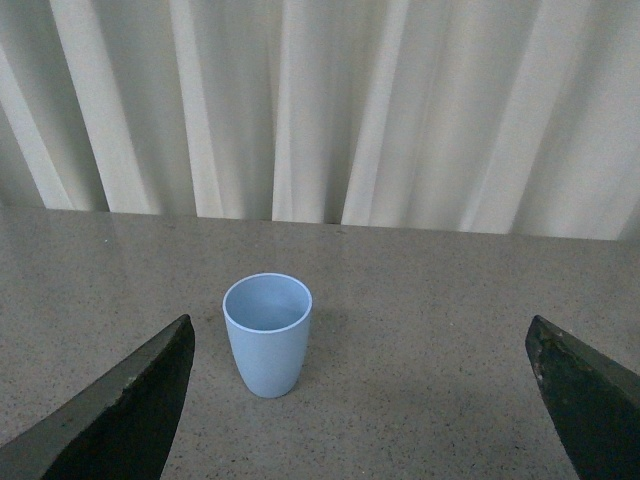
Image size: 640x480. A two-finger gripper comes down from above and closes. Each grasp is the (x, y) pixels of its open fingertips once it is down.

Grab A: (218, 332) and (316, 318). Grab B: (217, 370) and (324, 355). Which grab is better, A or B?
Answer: A

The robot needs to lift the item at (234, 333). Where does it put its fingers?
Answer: [[218, 327], [317, 321]]

